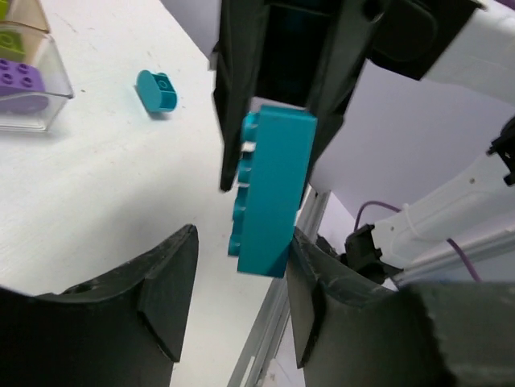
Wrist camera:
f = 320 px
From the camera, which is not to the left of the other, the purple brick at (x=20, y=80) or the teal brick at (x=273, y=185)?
the teal brick

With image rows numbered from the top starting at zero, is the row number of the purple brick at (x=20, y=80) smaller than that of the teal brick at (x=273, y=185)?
yes

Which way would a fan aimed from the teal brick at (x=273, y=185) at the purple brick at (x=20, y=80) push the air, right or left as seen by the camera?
left

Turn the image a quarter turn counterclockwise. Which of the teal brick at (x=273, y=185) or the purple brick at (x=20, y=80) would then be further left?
the purple brick

